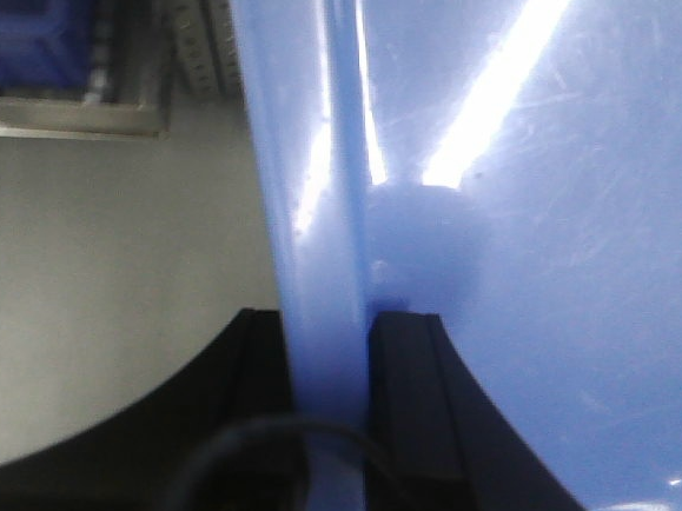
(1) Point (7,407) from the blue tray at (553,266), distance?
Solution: Approximately 108.7 centimeters.
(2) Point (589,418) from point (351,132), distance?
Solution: Approximately 9.9 centimeters.
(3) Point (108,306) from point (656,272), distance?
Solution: Approximately 104.0 centimeters.
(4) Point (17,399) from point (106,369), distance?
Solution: Approximately 15.1 centimeters.
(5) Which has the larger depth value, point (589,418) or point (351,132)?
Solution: Point (589,418) is deeper.
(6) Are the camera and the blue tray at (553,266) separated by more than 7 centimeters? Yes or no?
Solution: yes
